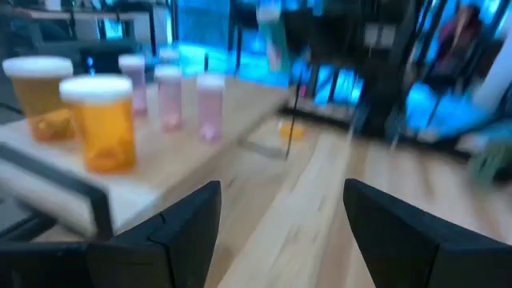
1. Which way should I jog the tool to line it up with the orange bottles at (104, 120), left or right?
Looks like left.
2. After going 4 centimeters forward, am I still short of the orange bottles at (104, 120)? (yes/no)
Yes
